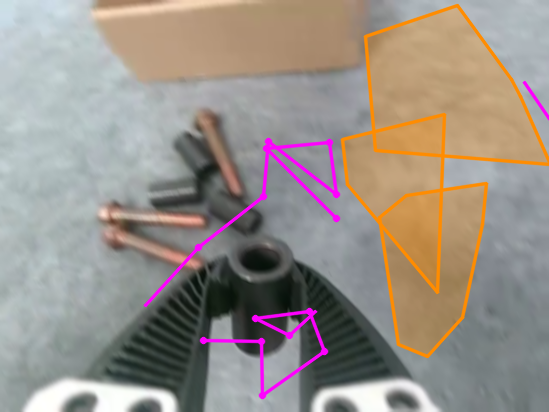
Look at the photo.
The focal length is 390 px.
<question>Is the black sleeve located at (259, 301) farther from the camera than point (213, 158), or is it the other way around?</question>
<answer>point (213, 158)</answer>
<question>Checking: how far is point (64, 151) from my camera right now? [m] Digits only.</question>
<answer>0.311</answer>
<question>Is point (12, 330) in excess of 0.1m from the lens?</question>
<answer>yes</answer>
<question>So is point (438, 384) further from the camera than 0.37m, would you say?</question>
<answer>no</answer>
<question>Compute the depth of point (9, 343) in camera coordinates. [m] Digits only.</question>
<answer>0.254</answer>
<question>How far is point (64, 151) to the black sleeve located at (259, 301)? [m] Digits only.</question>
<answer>0.266</answer>
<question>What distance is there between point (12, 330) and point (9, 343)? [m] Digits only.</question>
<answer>0.009</answer>
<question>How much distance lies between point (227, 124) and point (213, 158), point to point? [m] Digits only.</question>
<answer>0.038</answer>
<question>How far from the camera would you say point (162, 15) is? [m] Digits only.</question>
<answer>0.262</answer>
